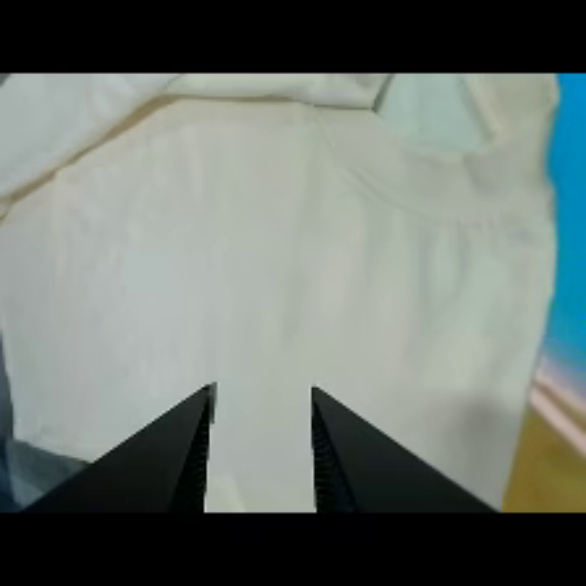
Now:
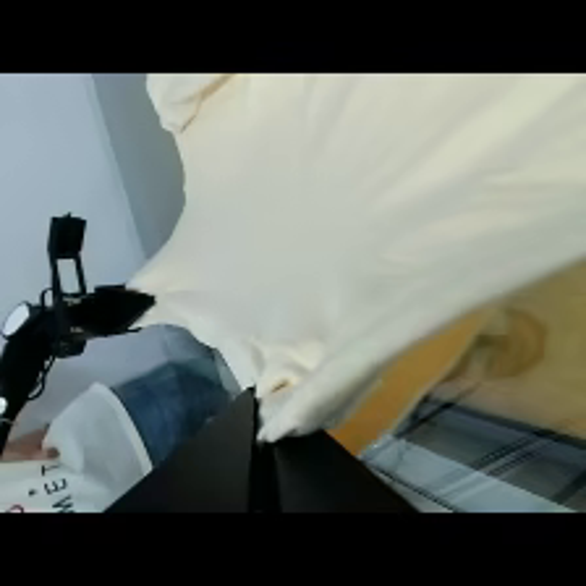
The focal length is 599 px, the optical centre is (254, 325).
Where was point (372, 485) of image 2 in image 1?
on the gripper
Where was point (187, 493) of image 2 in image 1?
on the gripper
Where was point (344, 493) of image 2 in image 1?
on the gripper
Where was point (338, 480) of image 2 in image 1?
on the gripper
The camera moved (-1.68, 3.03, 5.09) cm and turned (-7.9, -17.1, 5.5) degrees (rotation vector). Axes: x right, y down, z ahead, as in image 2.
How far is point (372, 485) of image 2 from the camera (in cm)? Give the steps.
Match in image 1: it moves with the camera, so can't triangulate
Depth by eye ≈ 13.0 cm
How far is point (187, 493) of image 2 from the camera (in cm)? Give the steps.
Match in image 1: it moves with the camera, so can't triangulate
Depth by eye ≈ 12.7 cm
